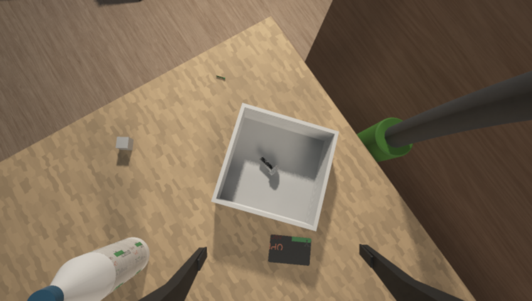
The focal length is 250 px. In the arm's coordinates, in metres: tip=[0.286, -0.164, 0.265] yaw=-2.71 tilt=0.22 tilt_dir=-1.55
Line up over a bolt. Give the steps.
Bolt: pixel (270, 166)
Going straight down, the gripper lands at: (256, 212)
Error right in the picture ≈ 0.028 m
Error up in the picture ≈ 0.094 m
Picture right, in the arm's axes = (cos(yaw), sin(yaw)) = (cos(-2.71), sin(-2.71)) = (-0.908, -0.418)
Picture up, in the arm's axes = (-sin(yaw), cos(yaw)) = (0.418, -0.908)
Move = error right × picture right + error up × picture up = 0.028 × (-0.908, -0.418) + 0.094 × (0.418, -0.908) = (0.014, -0.097) m
Target = tip + move = (0.286, -0.164) + (0.014, -0.097) = (0.300, -0.261) m
Distance to move = √(0.014² + (-0.097)²) = 0.098 m
Lined up already (within 0.02 m)? 0.098 ≥ 0.02, so no
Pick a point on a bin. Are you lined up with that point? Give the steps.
Bin: pixel (285, 150)
Going straight down, the gripper lands at: (256, 212)
Error right in the picture ≈ 0.065 m
Error up in the picture ≈ 0.130 m
Picture right, in the arm's axes = (cos(yaw), sin(yaw)) = (cos(-2.71), sin(-2.71)) = (-0.908, -0.418)
Picture up, in the arm's axes = (-sin(yaw), cos(yaw)) = (0.418, -0.908)
Move = error right × picture right + error up × picture up = 0.065 × (-0.908, -0.418) + 0.130 × (0.418, -0.908) = (-0.005, -0.145) m
Target = tip + move = (0.286, -0.164) + (-0.005, -0.145) = (0.281, -0.309) m
Distance to move = √((-0.005)² + (-0.145)²) = 0.145 m
Lined up (within 0.02 m)? 0.145 ≥ 0.02, so no
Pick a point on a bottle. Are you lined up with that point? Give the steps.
Bottle: pixel (96, 273)
Going straight down, the gripper lands at: (256, 212)
Error right in the picture ≈ -0.219 m
Error up in the picture ≈ -0.061 m
Picture right, in the arm's axes = (cos(yaw), sin(yaw)) = (cos(-2.71), sin(-2.71)) = (-0.908, -0.418)
Picture up, in the arm's axes = (-sin(yaw), cos(yaw)) = (0.418, -0.908)
Move = error right × picture right + error up × picture up = -0.219 × (-0.908, -0.418) + (-0.061) × (0.418, -0.908) = (0.173, 0.147) m
Target = tip + move = (0.286, -0.164) + (0.173, 0.147) = (0.459, -0.017) m
Distance to move = √(0.173² + 0.147²) = 0.227 m
Lined up (within 0.02 m)? 0.227 ≥ 0.02, so no
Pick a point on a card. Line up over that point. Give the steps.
Card: pixel (290, 250)
Going straight down, the gripper lands at: (256, 212)
Error right in the picture ≈ 0.068 m
Error up in the picture ≈ -0.077 m
Picture right, in the arm's axes = (cos(yaw), sin(yaw)) = (cos(-2.71), sin(-2.71)) = (-0.908, -0.418)
Picture up, in the arm's axes = (-sin(yaw), cos(yaw)) = (0.418, -0.908)
Move = error right × picture right + error up × picture up = 0.068 × (-0.908, -0.418) + (-0.077) × (0.418, -0.908) = (-0.094, 0.041) m
Target = tip + move = (0.286, -0.164) + (-0.094, 0.041) = (0.192, -0.123) m
Distance to move = √((-0.094)² + 0.041²) = 0.103 m
Lined up already (within 0.02 m)? 0.103 ≥ 0.02, so no
